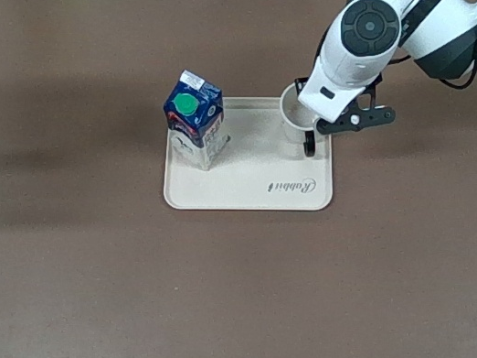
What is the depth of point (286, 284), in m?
1.041
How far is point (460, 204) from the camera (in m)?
1.080
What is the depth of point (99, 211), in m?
1.097
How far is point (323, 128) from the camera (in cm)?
87.1
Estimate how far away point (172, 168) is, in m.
1.118
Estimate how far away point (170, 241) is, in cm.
107.5
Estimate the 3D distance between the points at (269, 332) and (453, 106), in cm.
54.6
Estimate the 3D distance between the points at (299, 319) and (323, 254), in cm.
11.7
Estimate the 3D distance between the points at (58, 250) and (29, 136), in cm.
23.2
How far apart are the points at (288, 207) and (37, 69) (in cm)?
57.2
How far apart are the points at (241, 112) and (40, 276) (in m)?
0.467
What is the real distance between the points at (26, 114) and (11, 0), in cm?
27.0
